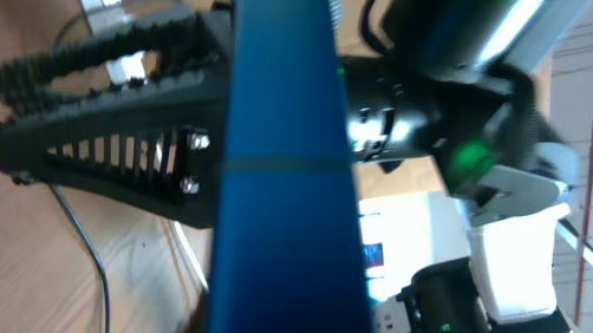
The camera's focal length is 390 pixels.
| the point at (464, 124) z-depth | 206 mm |
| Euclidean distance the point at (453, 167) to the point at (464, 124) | 23 mm |
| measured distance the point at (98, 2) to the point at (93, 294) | 344 mm |
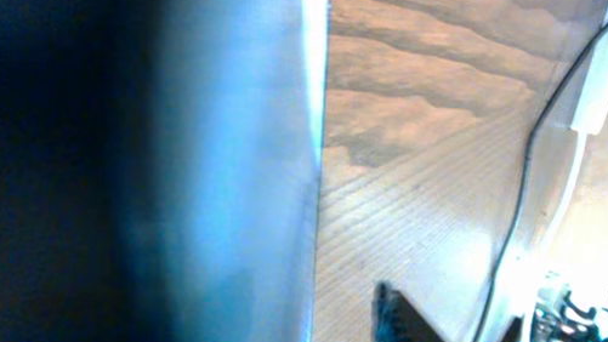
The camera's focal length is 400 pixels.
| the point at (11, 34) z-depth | 48 mm |
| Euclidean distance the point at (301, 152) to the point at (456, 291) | 209 mm |
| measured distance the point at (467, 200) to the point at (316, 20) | 160 mm |
